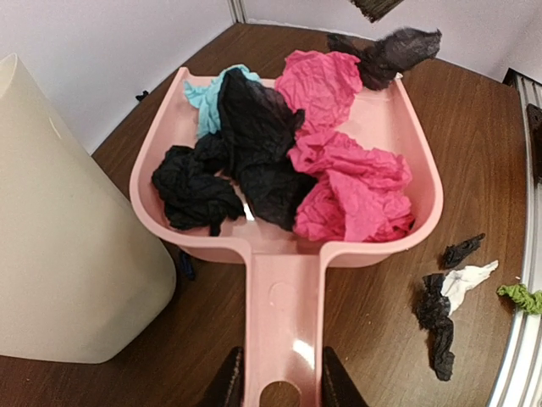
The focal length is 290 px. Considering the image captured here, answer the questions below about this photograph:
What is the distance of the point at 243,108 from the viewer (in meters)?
0.117

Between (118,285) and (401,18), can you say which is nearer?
(118,285)

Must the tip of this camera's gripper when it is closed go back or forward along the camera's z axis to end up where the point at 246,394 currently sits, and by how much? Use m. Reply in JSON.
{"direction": "back", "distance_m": 0.030}

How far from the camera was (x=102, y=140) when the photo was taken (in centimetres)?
50.2

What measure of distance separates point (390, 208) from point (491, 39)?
22.91 inches

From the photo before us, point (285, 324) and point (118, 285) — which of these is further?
point (118, 285)

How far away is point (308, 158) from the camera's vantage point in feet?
0.396

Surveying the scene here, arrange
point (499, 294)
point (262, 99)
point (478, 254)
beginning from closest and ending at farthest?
point (262, 99) < point (499, 294) < point (478, 254)

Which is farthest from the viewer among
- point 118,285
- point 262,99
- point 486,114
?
point 486,114

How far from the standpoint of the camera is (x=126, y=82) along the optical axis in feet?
1.645

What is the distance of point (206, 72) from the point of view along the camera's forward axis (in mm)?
528

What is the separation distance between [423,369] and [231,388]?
25.2 centimetres

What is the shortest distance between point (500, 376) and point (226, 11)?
3.053ft

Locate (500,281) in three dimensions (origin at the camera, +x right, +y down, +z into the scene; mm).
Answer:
(256, 81, 254)

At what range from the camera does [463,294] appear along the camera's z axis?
0.251 meters

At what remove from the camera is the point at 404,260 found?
288mm

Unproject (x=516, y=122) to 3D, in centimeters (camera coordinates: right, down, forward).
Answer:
(41.8, -15.7, 36.3)

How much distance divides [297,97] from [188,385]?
286 millimetres

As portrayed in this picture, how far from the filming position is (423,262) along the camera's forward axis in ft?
0.928

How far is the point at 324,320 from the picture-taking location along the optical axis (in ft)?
0.888

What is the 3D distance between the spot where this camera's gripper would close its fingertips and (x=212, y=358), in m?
0.210

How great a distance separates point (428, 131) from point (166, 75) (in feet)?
1.861

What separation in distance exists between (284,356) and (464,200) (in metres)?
0.333

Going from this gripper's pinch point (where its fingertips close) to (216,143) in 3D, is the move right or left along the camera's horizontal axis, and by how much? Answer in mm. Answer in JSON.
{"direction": "left", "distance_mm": 30}

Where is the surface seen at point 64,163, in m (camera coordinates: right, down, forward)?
(-0.132, -0.030, 0.140)

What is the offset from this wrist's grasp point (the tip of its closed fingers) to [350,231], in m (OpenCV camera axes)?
(0.025, -0.046, 0.010)

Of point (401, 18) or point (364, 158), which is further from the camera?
point (401, 18)
